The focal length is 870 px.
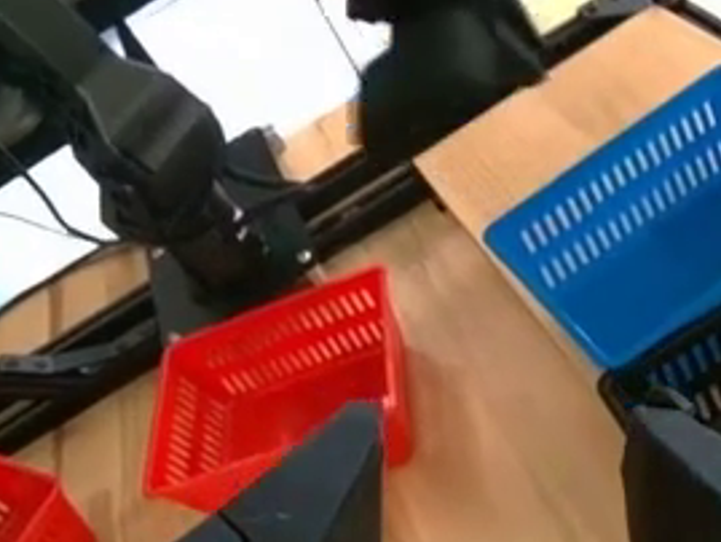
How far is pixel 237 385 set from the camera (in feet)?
1.82

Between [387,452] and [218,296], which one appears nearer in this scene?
[387,452]

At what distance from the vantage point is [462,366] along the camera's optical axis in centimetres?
50.5

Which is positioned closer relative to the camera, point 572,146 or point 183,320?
point 572,146

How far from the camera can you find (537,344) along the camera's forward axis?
491 mm

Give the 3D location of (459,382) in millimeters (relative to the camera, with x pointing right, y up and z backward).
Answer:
(58, -64, -497)

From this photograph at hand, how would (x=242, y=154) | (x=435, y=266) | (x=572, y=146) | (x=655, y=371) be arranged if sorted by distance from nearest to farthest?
(x=655, y=371) < (x=572, y=146) < (x=435, y=266) < (x=242, y=154)

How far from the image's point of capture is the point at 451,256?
57.1 centimetres

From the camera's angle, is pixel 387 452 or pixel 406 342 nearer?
pixel 387 452

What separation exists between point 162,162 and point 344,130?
221 millimetres

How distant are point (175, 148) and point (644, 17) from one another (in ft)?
1.05

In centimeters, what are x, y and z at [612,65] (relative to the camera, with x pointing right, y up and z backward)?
(16.5, 13.4, -55.8)

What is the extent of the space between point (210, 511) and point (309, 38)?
0.52 m

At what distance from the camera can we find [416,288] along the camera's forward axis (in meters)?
0.57

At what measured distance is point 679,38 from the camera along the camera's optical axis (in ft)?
1.80

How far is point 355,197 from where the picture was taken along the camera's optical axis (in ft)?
2.10

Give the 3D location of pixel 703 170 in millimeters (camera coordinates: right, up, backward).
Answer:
(181, 53, -445)

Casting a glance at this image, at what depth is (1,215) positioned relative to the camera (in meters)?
0.91

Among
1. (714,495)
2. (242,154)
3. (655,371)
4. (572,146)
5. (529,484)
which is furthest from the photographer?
(242,154)

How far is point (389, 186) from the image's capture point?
2.082 feet

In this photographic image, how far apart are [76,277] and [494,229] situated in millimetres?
457

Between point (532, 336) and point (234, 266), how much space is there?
0.719ft

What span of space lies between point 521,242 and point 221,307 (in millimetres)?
257
